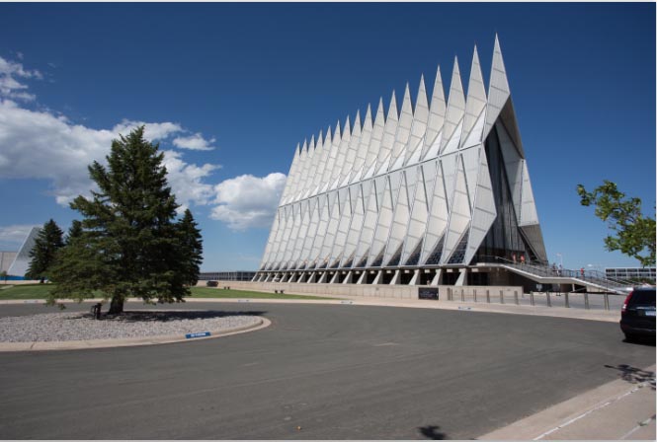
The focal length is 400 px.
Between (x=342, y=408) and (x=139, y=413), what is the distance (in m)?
2.52

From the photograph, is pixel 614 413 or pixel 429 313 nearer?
pixel 614 413

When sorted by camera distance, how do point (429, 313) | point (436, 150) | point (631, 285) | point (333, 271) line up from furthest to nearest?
point (333, 271)
point (436, 150)
point (631, 285)
point (429, 313)

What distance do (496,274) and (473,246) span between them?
239 inches

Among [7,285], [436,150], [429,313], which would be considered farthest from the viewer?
[7,285]

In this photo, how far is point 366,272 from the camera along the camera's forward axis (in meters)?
49.6

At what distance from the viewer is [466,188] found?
133 feet

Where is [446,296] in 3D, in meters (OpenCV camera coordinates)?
(9.42, 6.06, 31.89)

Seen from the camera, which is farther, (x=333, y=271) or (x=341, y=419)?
(x=333, y=271)

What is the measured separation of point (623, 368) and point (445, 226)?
35.6 m

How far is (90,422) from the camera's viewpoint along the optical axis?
15.3 ft

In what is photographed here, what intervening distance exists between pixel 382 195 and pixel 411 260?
1206cm

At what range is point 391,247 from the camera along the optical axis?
153 feet

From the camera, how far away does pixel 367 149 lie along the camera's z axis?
63188 millimetres

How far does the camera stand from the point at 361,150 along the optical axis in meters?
63.5

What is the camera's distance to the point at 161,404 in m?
5.34

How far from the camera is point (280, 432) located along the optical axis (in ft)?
14.2

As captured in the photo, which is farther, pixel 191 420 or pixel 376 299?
pixel 376 299

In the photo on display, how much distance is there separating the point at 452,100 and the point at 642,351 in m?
40.8

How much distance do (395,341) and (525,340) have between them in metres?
3.55

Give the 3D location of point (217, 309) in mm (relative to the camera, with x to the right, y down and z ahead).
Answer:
(-6307, 5040, 22688)

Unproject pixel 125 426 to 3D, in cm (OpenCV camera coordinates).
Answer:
(-229, 233, 450)

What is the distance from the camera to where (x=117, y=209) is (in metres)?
15.6
